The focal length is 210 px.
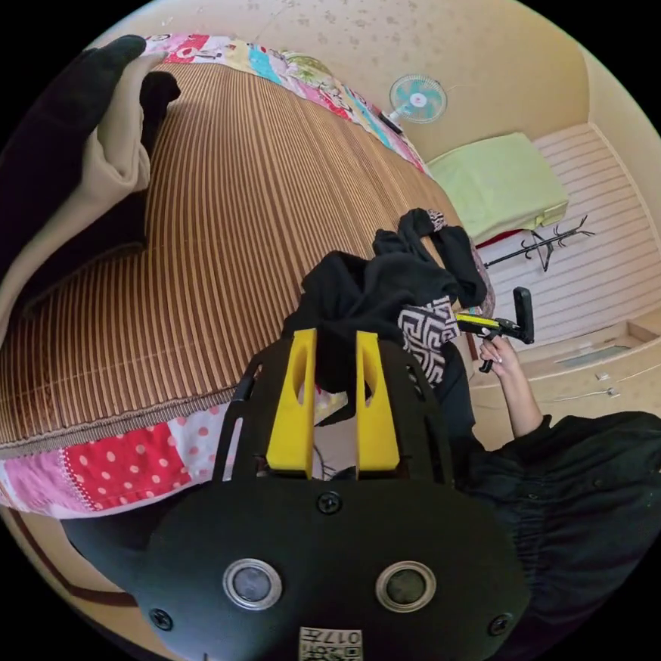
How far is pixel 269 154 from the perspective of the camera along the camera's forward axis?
0.309m

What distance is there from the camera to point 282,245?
28.0 cm

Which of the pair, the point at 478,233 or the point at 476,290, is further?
the point at 478,233

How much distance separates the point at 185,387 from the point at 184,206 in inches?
8.31

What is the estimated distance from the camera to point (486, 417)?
119.7cm

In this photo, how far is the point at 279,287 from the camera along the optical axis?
0.262 metres

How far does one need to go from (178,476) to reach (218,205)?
1.039ft

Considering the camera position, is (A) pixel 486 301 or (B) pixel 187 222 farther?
(A) pixel 486 301

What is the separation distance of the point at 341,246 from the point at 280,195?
135 millimetres

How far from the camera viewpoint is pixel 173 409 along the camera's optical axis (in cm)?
15.7

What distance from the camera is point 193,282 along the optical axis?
195mm

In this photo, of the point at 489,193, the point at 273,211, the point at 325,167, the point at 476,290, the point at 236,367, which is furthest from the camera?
the point at 489,193

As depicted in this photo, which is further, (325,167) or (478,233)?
(478,233)

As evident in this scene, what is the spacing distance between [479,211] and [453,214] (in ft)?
3.346

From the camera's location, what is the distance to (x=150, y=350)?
158mm

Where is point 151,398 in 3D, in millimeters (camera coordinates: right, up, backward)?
(-164, -60, -149)

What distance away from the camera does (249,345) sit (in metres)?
0.215

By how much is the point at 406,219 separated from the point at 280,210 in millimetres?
396

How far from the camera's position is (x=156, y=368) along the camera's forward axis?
0.517ft

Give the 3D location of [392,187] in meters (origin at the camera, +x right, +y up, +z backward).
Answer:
(0.205, 0.490, -0.618)

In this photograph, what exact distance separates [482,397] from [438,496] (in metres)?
1.984

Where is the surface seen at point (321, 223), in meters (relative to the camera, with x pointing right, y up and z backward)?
(-0.016, 0.183, -0.342)

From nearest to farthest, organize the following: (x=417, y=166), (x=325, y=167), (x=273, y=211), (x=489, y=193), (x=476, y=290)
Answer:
(x=273, y=211) < (x=325, y=167) < (x=476, y=290) < (x=417, y=166) < (x=489, y=193)
